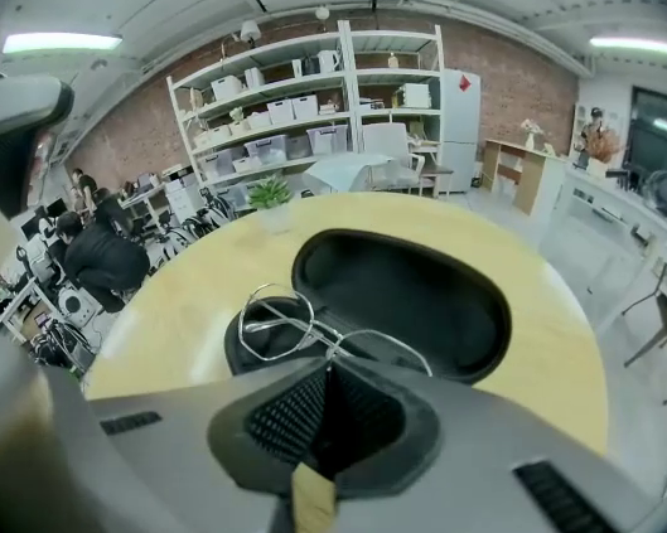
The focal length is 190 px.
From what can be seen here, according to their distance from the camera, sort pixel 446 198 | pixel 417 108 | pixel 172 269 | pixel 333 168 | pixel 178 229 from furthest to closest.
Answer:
pixel 446 198
pixel 417 108
pixel 178 229
pixel 333 168
pixel 172 269

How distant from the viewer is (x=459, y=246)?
0.219 m

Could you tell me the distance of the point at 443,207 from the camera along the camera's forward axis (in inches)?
11.95

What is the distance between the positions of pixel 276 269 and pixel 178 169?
3.060 meters

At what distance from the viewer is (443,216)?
28.2 cm

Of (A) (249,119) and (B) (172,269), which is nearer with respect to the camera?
(B) (172,269)

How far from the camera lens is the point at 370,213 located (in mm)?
317

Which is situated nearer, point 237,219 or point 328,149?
point 237,219

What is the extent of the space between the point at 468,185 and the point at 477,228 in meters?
2.642

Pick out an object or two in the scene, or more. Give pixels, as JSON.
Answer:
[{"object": "glasses", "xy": [280, 321]}]

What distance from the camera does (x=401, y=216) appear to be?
0.971ft

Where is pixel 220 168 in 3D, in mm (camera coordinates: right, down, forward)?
(-1361, -1178, 1916)

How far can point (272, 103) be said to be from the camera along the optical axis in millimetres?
1489

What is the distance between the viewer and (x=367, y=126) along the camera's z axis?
1633mm

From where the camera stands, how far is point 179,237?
1346 millimetres

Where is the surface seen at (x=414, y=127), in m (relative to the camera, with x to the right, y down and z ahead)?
(0.962, -1.635, 1.846)

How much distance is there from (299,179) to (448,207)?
2.483m

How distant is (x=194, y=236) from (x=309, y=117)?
1647mm
